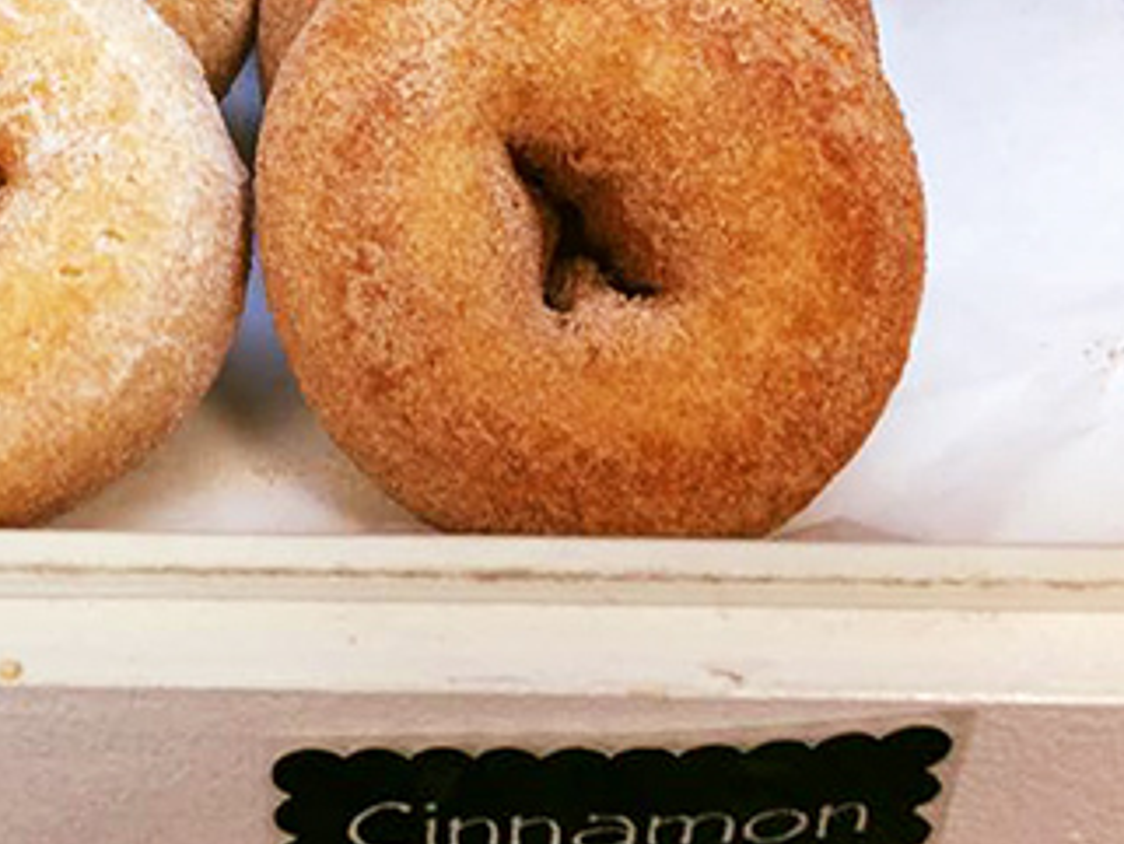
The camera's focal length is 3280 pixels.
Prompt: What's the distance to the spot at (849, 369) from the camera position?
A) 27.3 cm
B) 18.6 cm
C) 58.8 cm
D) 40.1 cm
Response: D

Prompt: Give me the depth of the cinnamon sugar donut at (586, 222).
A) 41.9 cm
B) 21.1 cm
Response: A

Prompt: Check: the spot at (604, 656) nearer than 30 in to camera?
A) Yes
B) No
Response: A

